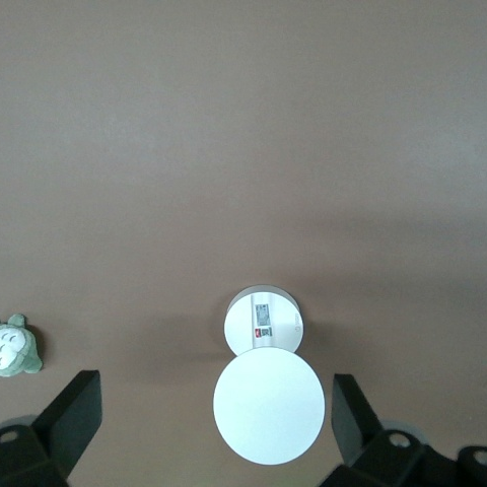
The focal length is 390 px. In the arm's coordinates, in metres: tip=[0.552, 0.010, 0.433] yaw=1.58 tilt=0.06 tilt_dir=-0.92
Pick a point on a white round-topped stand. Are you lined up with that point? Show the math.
White round-topped stand: pixel (268, 407)
Spot straight below the gripper: (248, 253)
Gap right in the image ~ 0.025 m
Gap up in the image ~ -0.135 m
Image right, in the arm's axes = (cos(yaw), sin(yaw)) = (cos(1.58), sin(1.58)) = (-0.009, 1.000)
Image up, in the arm's axes = (-sin(yaw), cos(yaw)) = (-1.000, -0.009)
Move = gap right * image right + gap up * image up = 0.025 * (-0.009, 1.000) + (-0.135) * (-1.000, -0.009) = (0.135, 0.026) m
New position = tip + move = (0.552, 0.010) + (0.135, 0.026) = (0.687, 0.036) m
Distance to move = sqrt(0.135**2 + 0.026**2) = 0.137 m
Lined up (within 0.02 m)? 0.137 >= 0.02, so no
